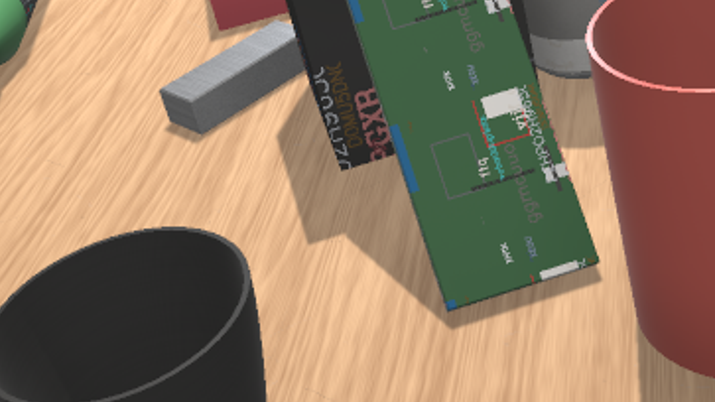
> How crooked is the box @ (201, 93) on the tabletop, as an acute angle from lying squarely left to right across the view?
Approx. 42°.
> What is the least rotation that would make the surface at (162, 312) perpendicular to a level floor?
Approx. 10°.
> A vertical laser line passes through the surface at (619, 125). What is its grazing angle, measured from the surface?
Approx. 1°.
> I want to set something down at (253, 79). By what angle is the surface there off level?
Approx. 89°.
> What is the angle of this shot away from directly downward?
Approx. 58°.
